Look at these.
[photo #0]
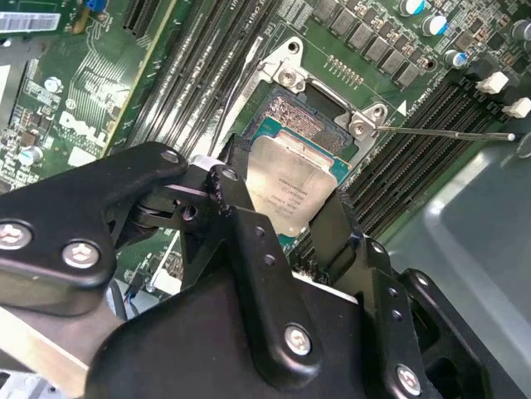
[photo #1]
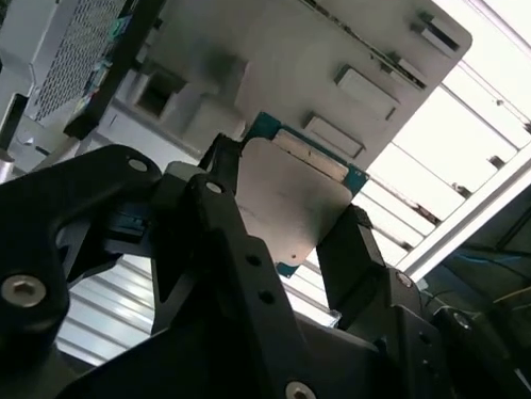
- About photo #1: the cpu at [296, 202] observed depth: 15 cm
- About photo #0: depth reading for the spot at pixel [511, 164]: 17 cm
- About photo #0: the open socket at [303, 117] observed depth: 17 cm
